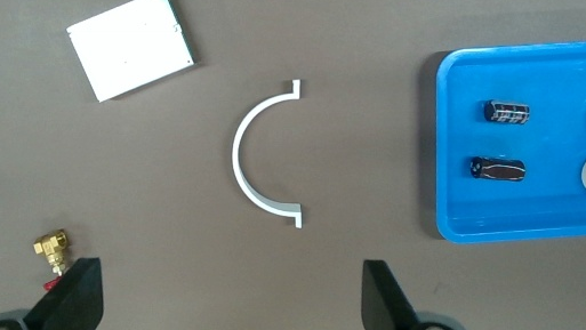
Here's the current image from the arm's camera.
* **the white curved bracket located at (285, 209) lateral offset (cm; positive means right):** 4.4
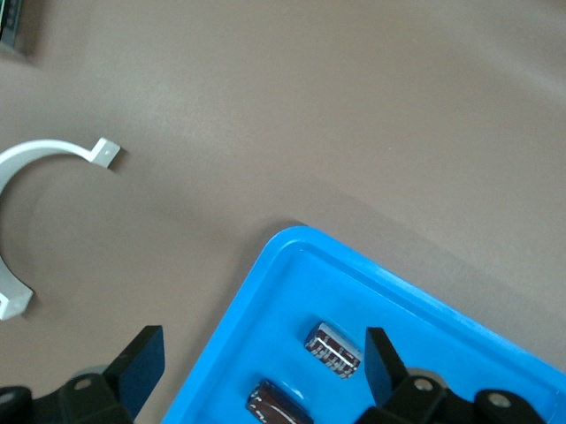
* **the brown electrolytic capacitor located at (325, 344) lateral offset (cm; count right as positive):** 4.4
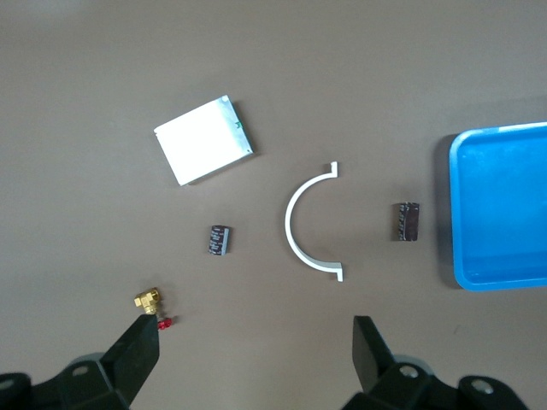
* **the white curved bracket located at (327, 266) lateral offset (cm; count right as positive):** 9.6
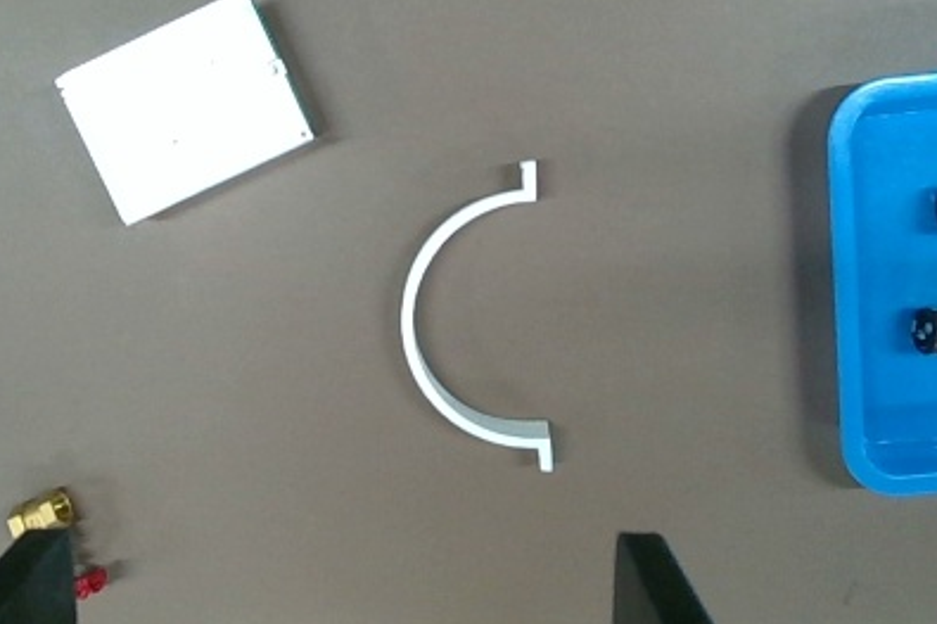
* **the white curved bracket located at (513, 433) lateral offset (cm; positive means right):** 8.2
